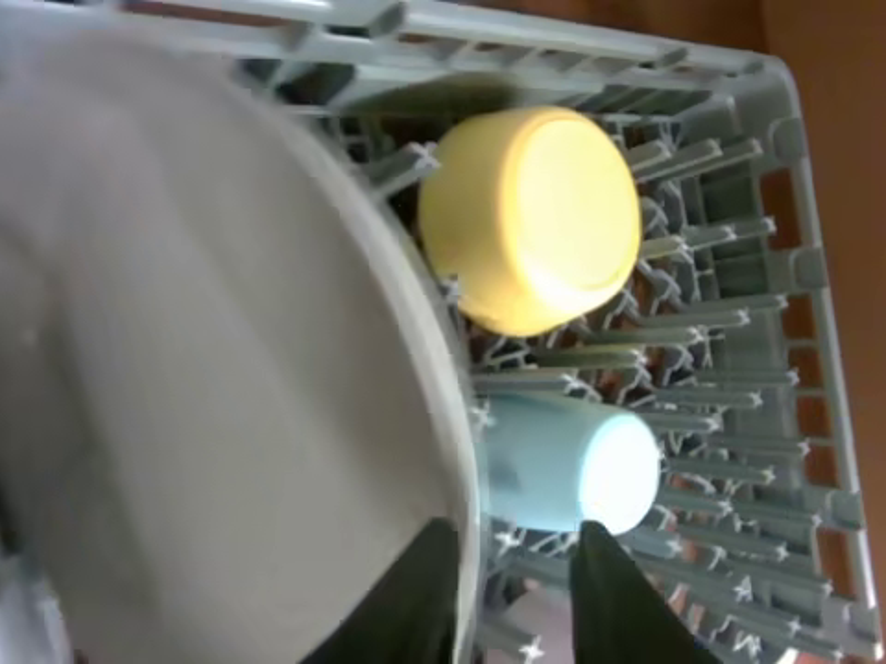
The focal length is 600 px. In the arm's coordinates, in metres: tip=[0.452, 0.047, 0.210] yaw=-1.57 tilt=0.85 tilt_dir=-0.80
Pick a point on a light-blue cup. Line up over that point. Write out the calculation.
Light-blue cup: at (573, 467)
Where the gripper would land: (275, 477)
Error right in the image ≈ 0.127 m
Error up in the image ≈ -0.005 m
Image right, in the arm's axes = (cos(yaw), sin(yaw)) = (cos(-1.57), sin(-1.57)) = (0.001, -1.000)
Image up, in the arm's axes = (-sin(yaw), cos(yaw)) = (1.000, 0.001)
Move = error right × image right + error up × image up = 0.127 × (0.001, -1.000) + (-0.005) × (1.000, 0.001) = (-0.005, -0.127) m
Target = tip + move = (0.452, 0.047) + (-0.005, -0.127) = (0.447, -0.080) m
Distance to move = √((-0.005)² + (-0.127)²) = 0.127 m
Lined up before moving (within 0.02 m)? 0.127 ≥ 0.02, so no
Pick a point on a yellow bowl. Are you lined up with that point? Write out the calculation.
Yellow bowl: at (528, 218)
Where the gripper would land: (275, 477)
Error right in the image ≈ 0.103 m
Error up in the image ≈ 0.103 m
Image right, in the arm's axes = (cos(yaw), sin(yaw)) = (cos(-1.57), sin(-1.57)) = (0.001, -1.000)
Image up, in the arm's axes = (-sin(yaw), cos(yaw)) = (1.000, 0.001)
Move = error right × image right + error up × image up = 0.103 × (0.001, -1.000) + 0.103 × (1.000, 0.001) = (0.103, -0.103) m
Target = tip + move = (0.452, 0.047) + (0.103, -0.103) = (0.555, -0.056) m
Distance to move = √(0.103² + (-0.103)²) = 0.146 m
Lined up (within 0.02 m)? 0.146 ≥ 0.02, so no
